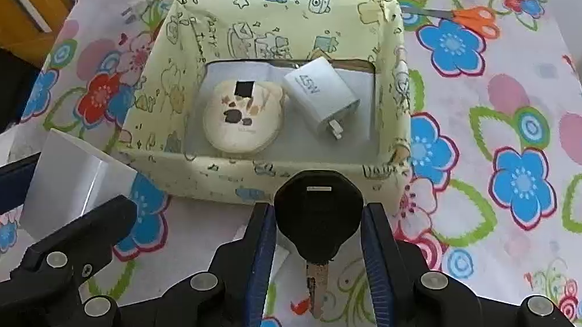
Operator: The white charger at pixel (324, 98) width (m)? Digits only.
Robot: 0.061
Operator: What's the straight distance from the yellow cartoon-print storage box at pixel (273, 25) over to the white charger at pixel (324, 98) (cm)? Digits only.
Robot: 7.9
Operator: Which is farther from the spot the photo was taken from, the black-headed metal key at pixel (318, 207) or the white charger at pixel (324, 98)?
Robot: white charger
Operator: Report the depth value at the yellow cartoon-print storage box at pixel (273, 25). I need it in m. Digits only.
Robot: 0.304
